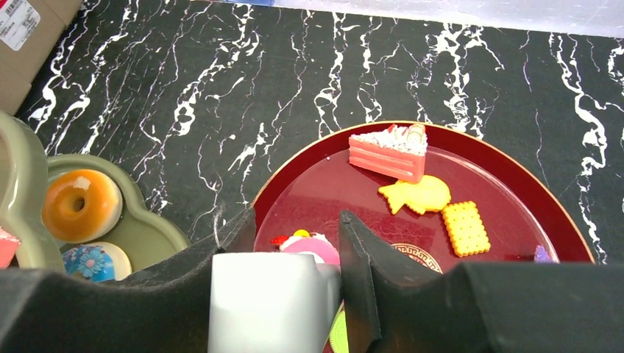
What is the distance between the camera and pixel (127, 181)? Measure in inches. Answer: That's 12.4 inches.
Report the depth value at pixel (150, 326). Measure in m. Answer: Roughly 0.055 meters.
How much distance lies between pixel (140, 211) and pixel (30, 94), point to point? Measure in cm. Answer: Looks like 22.8 centimeters.
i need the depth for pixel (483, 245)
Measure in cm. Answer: Pixel (483, 245) sits about 27.9 centimeters away.
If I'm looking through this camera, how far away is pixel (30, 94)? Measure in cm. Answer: 37.5 centimeters or so.
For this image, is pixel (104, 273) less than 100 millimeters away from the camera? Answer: No
